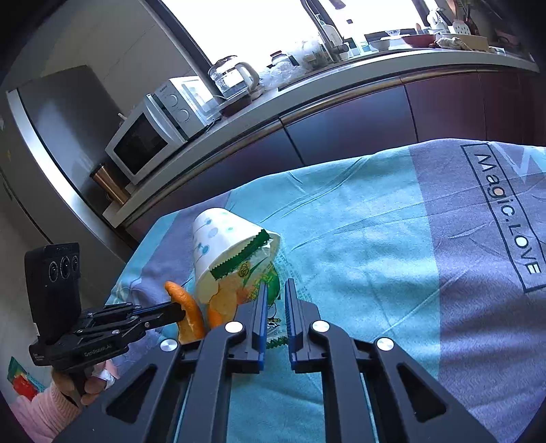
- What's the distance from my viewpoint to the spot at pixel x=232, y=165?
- 53.2 cm
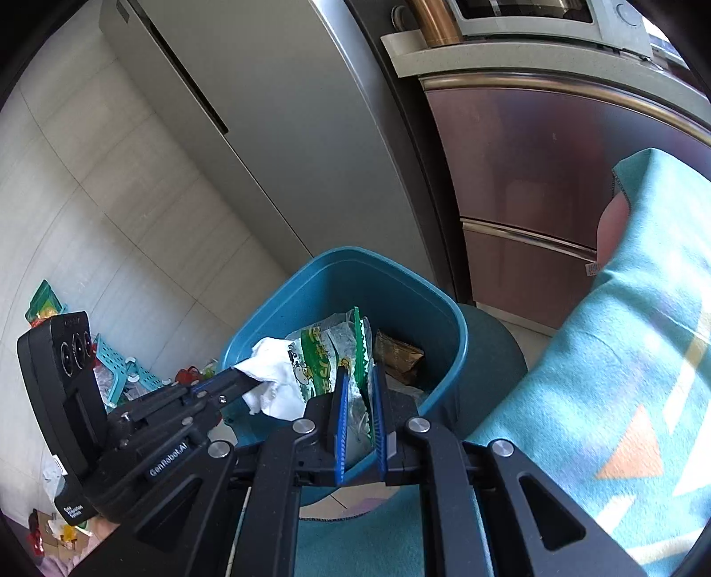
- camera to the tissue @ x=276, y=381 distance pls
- 17.0 cm
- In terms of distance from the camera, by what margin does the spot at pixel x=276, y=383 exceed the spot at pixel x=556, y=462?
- 10.2 cm
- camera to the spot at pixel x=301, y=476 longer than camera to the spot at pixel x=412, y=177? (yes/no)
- No
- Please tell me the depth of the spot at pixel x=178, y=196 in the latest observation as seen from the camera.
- 88.7 cm
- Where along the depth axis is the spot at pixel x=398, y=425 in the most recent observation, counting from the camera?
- 8.1 cm
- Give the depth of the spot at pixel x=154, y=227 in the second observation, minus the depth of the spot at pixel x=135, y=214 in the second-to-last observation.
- 19.1 cm
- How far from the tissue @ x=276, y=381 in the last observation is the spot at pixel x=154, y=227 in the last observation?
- 108.7 cm
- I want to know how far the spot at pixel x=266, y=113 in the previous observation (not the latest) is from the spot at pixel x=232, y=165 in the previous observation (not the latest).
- 16.6 cm
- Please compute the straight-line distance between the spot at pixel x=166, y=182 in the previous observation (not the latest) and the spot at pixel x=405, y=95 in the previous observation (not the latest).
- 72.0 cm
